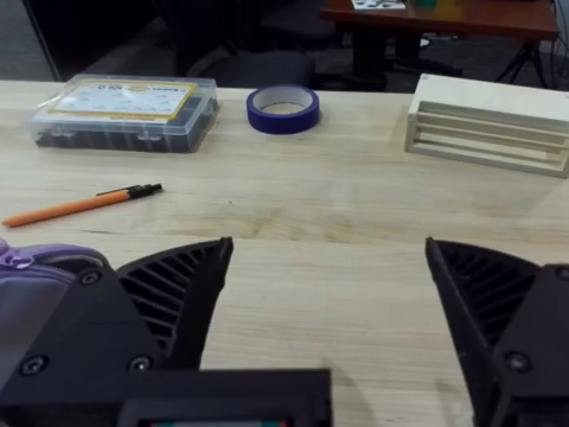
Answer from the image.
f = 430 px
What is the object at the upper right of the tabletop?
It is a light-coloured wooden object with horizontal slats.
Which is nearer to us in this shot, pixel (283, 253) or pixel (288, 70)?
Pixel (283, 253) is nearer.
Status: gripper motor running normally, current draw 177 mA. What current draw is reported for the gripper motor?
The reported current draw is 177 mA.
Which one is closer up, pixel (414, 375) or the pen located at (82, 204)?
That's pixel (414, 375).
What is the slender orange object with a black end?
It is a pen.
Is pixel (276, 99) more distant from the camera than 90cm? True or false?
false
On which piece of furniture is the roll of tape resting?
Table
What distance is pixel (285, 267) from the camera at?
Pixel (285, 267) sits about 38.6cm away.
